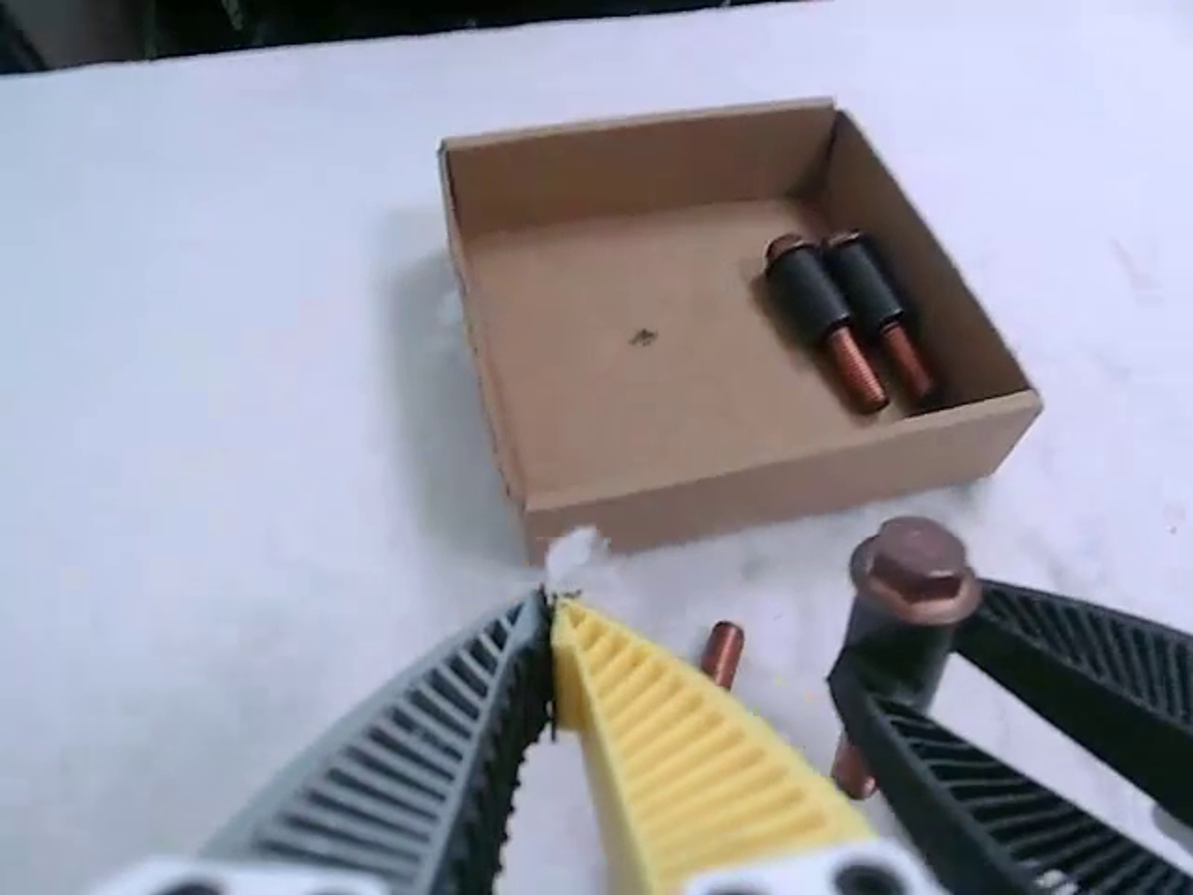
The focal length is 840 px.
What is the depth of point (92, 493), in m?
0.271
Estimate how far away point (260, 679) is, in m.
0.235
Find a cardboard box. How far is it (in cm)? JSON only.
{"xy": [657, 411], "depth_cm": 28.5}
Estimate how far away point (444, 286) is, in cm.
32.5
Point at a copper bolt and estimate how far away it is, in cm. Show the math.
Position in the image: (854, 371)
Endpoints: (831, 330), (878, 411)
Size in the image = √((878 − 831)² + (411 − 330)²) = 94 px
Physical size ≈ 3.2 cm
Depth = focal length × physical size / size in the image = 840 × 3.2 / 94 = 28.6 cm
